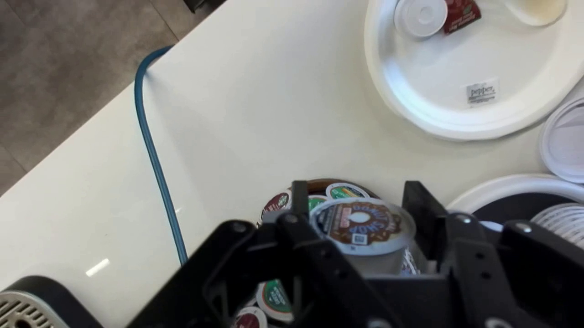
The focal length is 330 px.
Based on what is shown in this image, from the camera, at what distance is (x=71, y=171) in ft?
1.494

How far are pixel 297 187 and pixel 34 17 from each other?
1.644 meters

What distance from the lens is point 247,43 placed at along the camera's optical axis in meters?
0.384

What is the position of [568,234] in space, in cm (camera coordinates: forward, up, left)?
(34.1, -7.1, -27.9)

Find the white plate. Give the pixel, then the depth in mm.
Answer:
(438, 72), 363 mm

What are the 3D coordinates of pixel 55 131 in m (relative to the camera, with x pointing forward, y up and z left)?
(1.438, 0.143, 1.023)

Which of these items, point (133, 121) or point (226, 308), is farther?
point (133, 121)

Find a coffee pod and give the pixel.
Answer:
[362, 226]

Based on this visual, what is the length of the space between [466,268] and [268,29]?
348 mm

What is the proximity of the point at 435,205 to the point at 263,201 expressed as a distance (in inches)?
12.38

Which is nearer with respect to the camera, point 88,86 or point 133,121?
point 133,121

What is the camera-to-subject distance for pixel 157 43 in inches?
50.56

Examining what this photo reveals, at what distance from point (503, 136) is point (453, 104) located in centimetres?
6.9

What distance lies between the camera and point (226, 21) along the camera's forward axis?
14.98 inches

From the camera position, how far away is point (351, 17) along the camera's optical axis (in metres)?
0.363

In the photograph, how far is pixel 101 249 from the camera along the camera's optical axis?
48.3cm

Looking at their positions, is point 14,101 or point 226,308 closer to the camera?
point 226,308

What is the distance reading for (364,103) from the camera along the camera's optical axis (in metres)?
0.387

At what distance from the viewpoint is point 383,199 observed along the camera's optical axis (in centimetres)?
41.6
